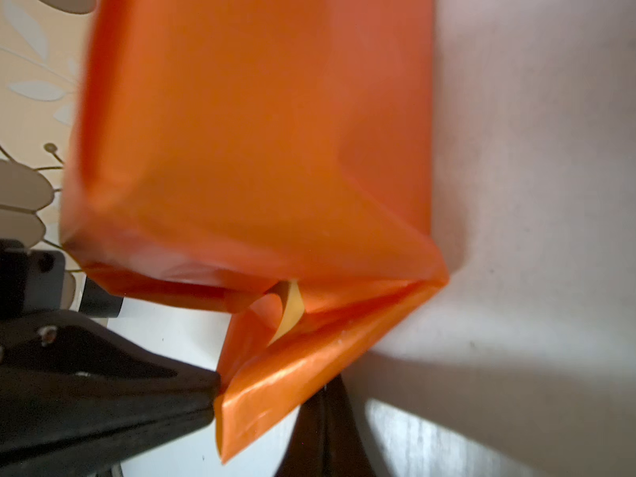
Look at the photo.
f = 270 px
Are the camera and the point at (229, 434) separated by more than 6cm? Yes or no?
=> Yes.
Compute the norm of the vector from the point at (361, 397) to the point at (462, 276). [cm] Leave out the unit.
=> 5
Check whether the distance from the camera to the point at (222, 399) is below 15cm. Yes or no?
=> Yes.
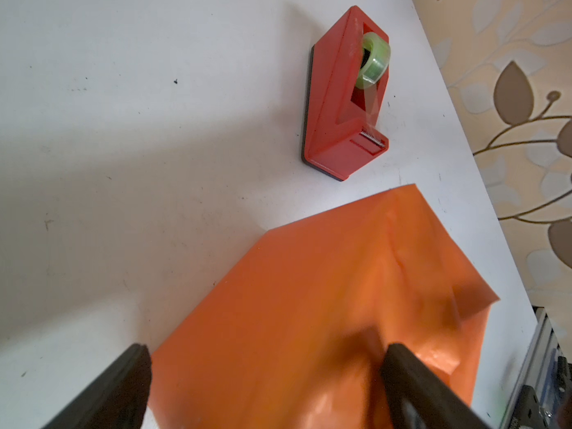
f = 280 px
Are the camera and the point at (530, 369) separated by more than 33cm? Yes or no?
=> Yes.
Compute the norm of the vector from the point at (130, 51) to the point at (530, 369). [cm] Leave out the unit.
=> 70
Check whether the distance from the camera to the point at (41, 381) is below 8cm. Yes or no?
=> No.
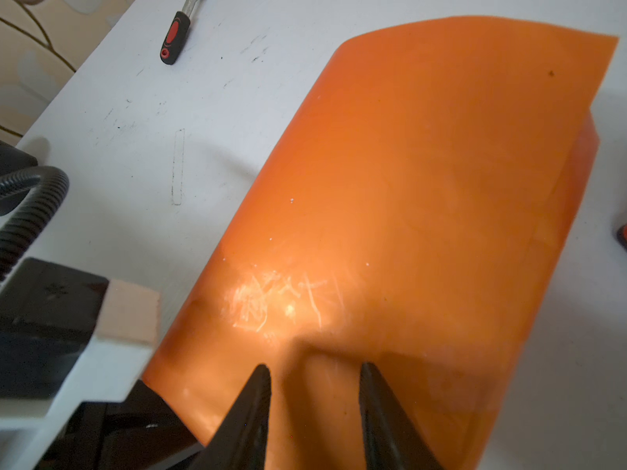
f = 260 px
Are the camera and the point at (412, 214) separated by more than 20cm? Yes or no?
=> No.
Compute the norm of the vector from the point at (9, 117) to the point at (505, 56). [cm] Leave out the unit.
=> 67
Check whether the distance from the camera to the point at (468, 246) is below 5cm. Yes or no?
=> No.
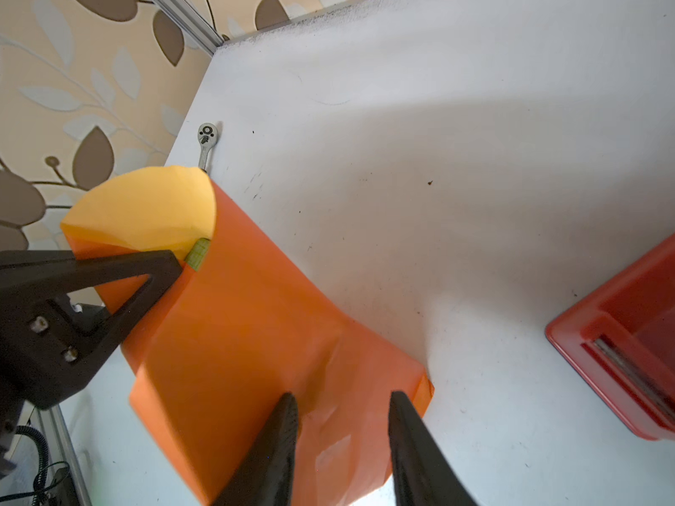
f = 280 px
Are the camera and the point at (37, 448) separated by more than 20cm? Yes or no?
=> Yes.
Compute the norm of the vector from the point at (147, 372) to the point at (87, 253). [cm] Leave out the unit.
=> 12
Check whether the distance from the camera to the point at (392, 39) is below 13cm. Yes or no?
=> No.
